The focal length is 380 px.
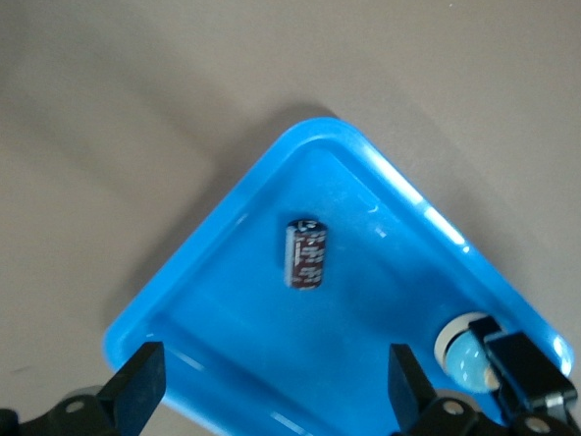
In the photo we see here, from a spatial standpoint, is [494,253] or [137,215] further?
[494,253]

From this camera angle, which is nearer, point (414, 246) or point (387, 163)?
point (387, 163)

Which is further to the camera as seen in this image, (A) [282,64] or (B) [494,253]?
(B) [494,253]

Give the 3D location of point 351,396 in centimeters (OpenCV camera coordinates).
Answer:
(5.9, 17.0, 35.8)

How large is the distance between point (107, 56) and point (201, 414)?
0.28 meters

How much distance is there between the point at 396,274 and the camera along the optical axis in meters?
0.31

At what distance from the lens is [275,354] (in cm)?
33.6

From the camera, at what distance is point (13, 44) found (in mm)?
247

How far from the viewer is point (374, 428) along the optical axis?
1.229ft

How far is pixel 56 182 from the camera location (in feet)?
0.91

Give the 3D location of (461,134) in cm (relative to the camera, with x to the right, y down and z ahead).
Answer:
(12.7, -6.2, 27.9)

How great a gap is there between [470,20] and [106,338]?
34.6cm

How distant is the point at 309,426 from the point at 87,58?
0.36 metres

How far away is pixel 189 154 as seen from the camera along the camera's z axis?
27.5cm

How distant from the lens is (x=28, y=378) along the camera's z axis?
13.26 inches

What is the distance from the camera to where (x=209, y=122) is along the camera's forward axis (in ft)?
0.88

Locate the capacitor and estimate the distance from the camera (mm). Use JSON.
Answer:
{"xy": [305, 253], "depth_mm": 271}

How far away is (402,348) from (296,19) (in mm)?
212
